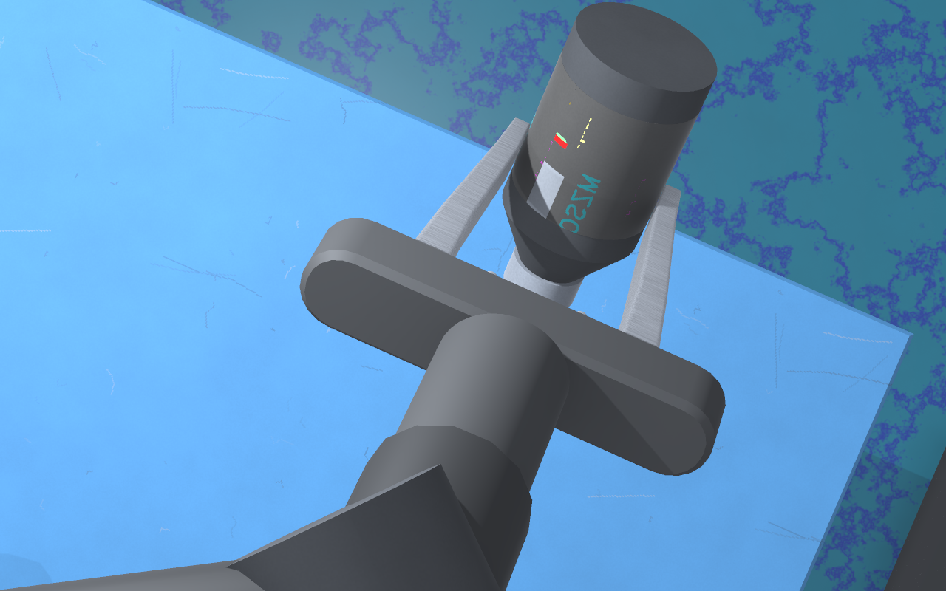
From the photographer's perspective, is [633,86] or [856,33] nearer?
[633,86]

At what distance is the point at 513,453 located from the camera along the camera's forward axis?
2.530 ft

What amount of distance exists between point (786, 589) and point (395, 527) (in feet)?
1.871

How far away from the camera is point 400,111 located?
4.051ft

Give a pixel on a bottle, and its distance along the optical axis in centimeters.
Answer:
(602, 145), 91.4 centimeters

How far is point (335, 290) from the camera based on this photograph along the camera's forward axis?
838mm

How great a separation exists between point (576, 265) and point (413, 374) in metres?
0.292

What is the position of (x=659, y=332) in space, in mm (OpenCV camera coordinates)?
(65, 13, 865)

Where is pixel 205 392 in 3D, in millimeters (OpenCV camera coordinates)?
(-133, 48, 1228)

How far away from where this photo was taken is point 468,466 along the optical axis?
0.746 meters

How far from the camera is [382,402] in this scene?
1228mm

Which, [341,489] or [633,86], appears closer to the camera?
[633,86]

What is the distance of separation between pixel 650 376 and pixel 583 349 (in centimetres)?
2.5

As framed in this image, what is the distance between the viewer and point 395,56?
1.973 m

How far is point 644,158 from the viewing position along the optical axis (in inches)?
36.14

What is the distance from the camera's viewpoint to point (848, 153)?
1.970m

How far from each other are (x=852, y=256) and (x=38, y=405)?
2.974ft

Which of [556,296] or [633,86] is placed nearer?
[633,86]
